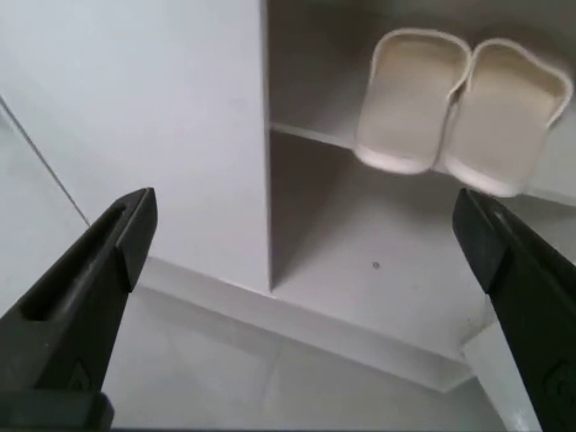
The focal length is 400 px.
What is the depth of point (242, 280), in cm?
51.2
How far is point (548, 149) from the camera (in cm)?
34.6
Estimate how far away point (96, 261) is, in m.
0.094
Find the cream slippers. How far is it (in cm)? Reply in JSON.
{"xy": [461, 111], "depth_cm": 36.3}
